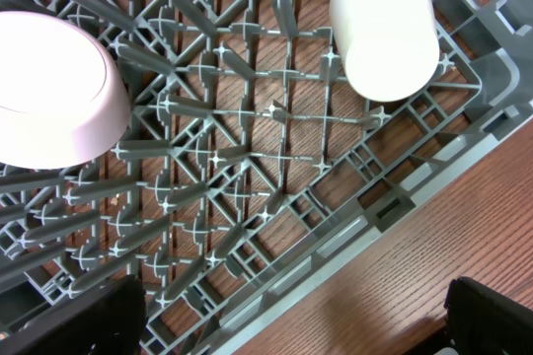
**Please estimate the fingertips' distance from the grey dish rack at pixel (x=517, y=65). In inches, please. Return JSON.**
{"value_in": 9.5}

